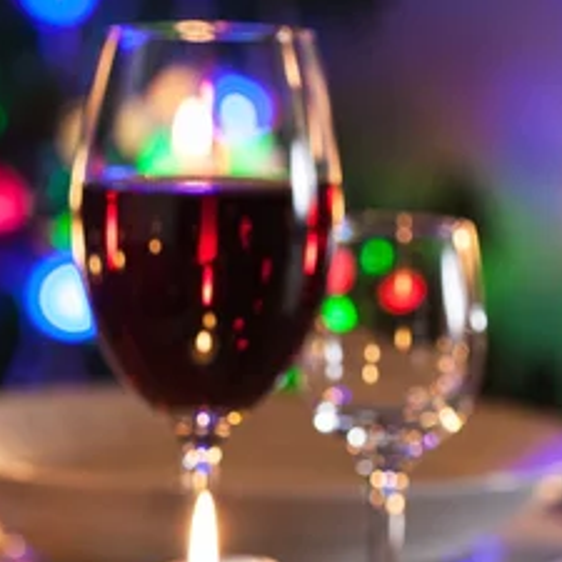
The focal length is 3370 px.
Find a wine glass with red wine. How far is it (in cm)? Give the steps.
Location: (203, 218)
Endpoints: (198, 488), (213, 23)
Size in pixels = √((213 - 198)² + (488 - 23)²) = 465 px
True size ≈ 14.7 cm
Distance from the camera = focal length × true size / size in pixels = 3370 × 14.7 / 465 = 106.5 cm
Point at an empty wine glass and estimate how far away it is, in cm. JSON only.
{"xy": [393, 418], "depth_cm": 114.5}
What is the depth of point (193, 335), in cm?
106.6
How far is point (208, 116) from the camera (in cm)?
107.6
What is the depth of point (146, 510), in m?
1.186
